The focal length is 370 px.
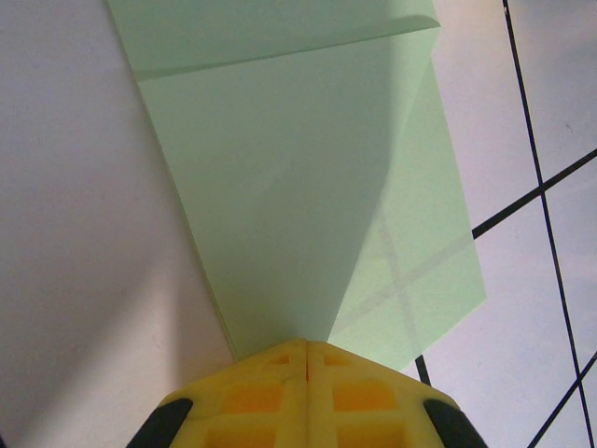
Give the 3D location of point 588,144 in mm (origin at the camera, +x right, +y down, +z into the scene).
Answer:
(154, -43, 193)

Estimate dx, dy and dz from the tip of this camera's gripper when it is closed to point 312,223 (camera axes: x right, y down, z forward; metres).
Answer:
(0.003, -0.035, 0.005)

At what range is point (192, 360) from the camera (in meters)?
0.081

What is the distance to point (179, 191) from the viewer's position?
3.15 inches

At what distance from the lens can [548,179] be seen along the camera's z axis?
0.169 metres

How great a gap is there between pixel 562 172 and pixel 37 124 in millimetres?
207

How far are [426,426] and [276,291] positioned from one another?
0.046m

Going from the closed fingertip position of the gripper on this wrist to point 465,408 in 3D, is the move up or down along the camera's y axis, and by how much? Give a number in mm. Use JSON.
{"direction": "down", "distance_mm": 32}

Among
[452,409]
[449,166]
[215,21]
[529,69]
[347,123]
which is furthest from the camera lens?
[529,69]

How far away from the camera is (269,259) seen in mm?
92

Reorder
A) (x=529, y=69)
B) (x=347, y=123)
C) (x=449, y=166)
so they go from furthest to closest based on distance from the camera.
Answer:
(x=529, y=69)
(x=449, y=166)
(x=347, y=123)

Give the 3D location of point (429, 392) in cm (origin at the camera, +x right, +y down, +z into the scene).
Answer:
(2.4, 3.0, 6.7)

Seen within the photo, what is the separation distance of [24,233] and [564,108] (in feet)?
0.725

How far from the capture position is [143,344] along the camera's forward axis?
7.6 centimetres

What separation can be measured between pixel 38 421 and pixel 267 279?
0.052 metres

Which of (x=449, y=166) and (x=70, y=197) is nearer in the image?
(x=70, y=197)

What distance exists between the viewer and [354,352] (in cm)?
10.6

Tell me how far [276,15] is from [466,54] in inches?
3.21

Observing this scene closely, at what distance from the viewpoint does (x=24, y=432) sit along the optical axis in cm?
6.5

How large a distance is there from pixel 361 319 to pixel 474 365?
6.1cm

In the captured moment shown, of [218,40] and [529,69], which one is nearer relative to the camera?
[218,40]

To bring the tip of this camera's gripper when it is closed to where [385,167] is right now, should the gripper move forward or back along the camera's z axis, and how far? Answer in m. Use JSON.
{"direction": "forward", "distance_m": 0.020}

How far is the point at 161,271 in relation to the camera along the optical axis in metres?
0.078

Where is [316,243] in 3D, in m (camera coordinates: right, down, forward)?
(0.005, 0.005, 0.099)

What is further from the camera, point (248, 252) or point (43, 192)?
point (248, 252)

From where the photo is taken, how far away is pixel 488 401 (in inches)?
5.56

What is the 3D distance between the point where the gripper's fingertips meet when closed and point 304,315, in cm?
1.1
